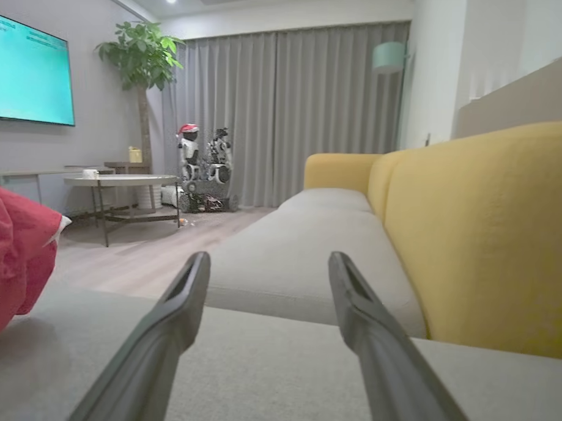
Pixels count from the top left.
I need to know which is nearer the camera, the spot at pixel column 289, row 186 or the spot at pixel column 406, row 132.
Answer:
The spot at pixel column 406, row 132.
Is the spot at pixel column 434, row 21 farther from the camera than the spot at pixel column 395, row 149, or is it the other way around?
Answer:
The spot at pixel column 395, row 149.
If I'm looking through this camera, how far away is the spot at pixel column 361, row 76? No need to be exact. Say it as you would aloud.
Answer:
Twelve feet.
